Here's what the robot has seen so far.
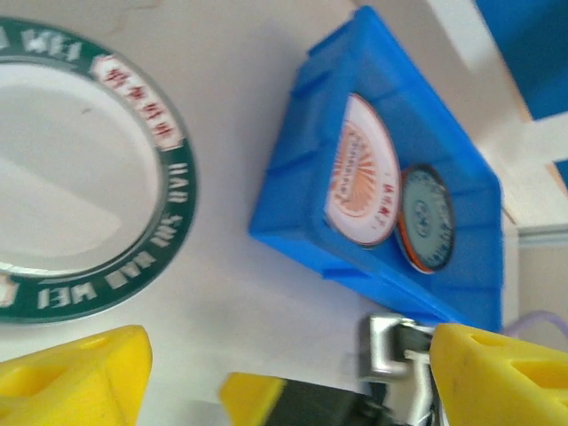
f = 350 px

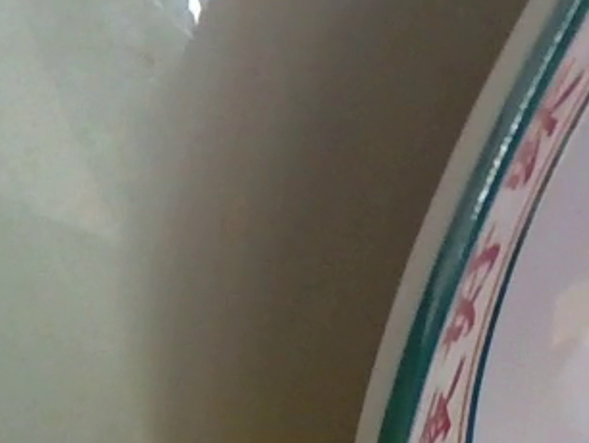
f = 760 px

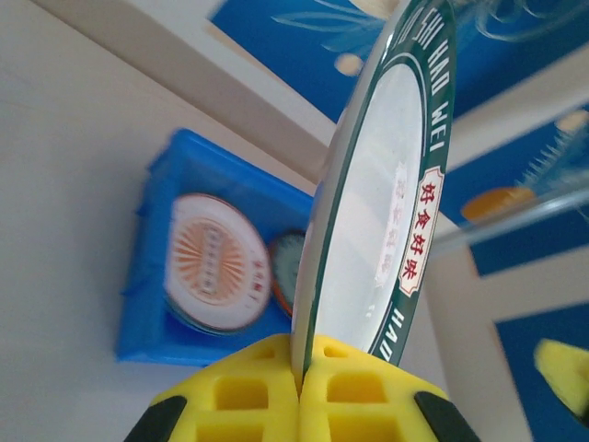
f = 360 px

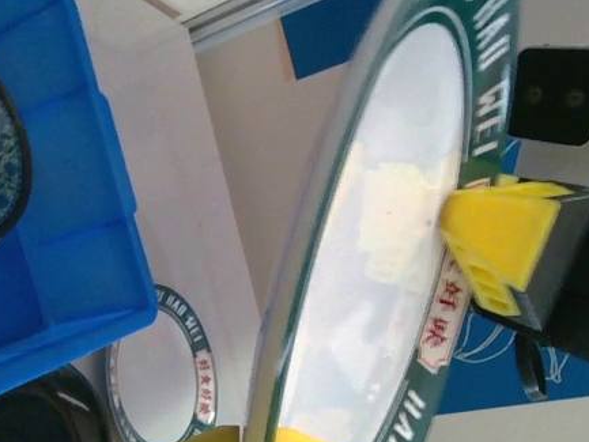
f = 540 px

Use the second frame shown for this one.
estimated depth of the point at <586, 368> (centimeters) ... 10.6
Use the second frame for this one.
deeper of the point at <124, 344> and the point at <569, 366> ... point at <569, 366>
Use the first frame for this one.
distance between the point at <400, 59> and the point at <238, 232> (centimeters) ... 24.6
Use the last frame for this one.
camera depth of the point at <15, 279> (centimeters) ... 36.4
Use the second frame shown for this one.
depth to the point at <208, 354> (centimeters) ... 6.5
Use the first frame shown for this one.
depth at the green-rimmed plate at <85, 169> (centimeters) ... 22.9
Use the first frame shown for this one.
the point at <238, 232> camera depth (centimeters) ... 30.8
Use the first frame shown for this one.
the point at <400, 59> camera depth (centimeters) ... 36.1
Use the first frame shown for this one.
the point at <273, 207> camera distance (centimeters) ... 29.5
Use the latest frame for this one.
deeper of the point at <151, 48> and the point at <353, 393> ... point at <151, 48>
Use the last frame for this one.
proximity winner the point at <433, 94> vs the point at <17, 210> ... point at <433, 94>
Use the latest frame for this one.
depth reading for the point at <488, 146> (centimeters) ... 20.2
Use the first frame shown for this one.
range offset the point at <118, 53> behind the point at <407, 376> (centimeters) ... 5.0
